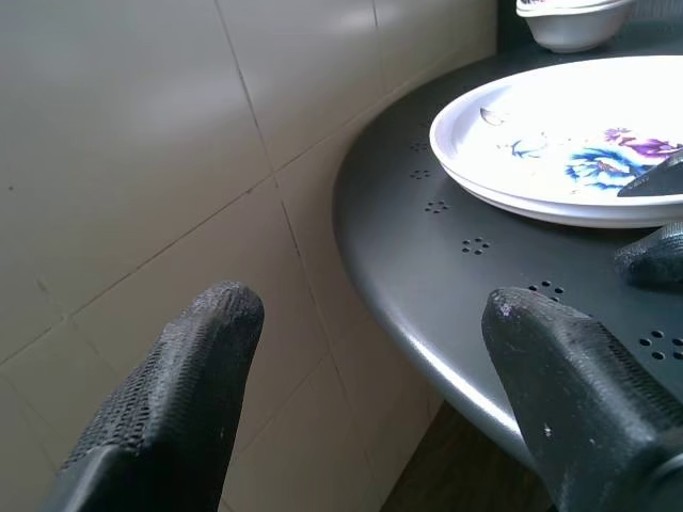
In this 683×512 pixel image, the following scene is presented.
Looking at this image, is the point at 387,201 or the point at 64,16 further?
the point at 387,201

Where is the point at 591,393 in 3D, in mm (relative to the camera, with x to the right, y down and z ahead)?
(36, 20, 64)

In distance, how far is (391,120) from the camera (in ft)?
1.540

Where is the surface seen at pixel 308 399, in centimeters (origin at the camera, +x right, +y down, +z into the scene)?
(-4.4, 17.1, 52.8)

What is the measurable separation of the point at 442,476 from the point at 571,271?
0.730 meters

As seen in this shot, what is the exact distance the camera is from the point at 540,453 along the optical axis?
78mm

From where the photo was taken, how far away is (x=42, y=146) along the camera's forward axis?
24.8 centimetres

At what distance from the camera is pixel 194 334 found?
75mm

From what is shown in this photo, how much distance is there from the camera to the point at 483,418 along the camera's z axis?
18.8 centimetres

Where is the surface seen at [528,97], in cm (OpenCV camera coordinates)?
(15.6, -13.7, 37.0)

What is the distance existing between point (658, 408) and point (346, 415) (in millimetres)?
591

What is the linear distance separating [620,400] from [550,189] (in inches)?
9.92

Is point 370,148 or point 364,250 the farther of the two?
point 370,148

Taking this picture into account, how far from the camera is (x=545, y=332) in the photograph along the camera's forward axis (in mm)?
78

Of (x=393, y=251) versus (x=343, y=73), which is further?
(x=343, y=73)

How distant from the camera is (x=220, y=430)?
0.241ft

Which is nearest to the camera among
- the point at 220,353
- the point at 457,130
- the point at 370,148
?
the point at 220,353

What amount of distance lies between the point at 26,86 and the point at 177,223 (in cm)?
12.5

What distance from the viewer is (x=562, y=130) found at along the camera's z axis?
13.32 inches

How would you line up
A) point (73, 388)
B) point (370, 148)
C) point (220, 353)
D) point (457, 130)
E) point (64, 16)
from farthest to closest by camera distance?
point (370, 148) > point (457, 130) > point (73, 388) > point (64, 16) > point (220, 353)

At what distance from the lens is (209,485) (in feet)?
0.228

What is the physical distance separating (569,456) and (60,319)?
30.1 cm

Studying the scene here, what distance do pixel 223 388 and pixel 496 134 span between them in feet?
1.099
